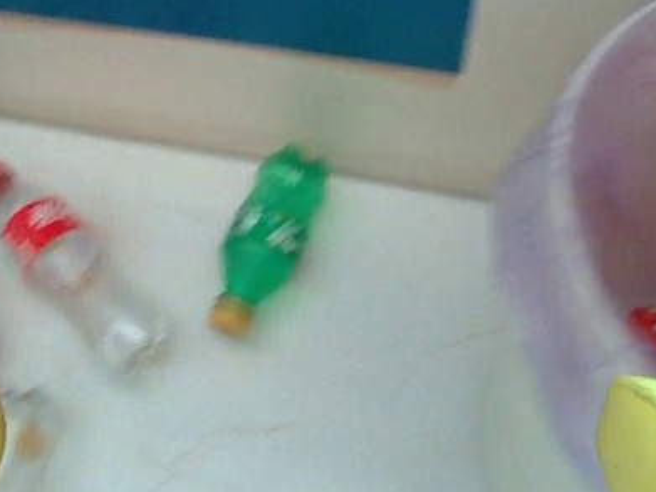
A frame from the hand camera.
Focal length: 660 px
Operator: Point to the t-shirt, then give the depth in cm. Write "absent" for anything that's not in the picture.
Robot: absent
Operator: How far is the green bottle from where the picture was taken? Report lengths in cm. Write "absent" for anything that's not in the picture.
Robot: About 50.2 centimeters.
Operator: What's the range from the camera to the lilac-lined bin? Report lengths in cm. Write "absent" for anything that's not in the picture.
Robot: About 21.3 centimeters.
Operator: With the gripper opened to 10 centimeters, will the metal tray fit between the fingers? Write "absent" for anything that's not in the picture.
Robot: absent
